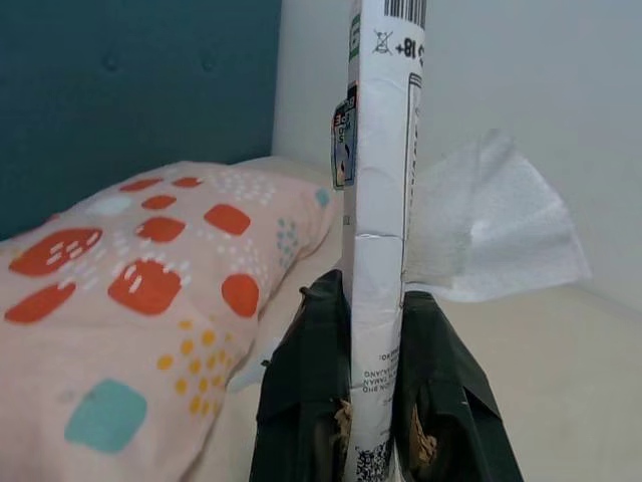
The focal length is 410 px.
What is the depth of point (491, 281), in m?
0.105
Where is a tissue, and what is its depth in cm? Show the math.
Position in the image: (491, 225)
Opposite edges: (470, 144), (502, 296)
Apparent span = √((502 - 470)² + (296 - 144)²) = 155 px
Actual span ≈ 4.2 cm
Depth = focal length × actual span / apparent span = 410 × 4.2 / 155 = 11.1 cm
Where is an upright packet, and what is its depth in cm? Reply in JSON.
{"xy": [381, 201], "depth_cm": 6.8}
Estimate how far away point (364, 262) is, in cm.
6.9
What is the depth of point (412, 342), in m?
0.070
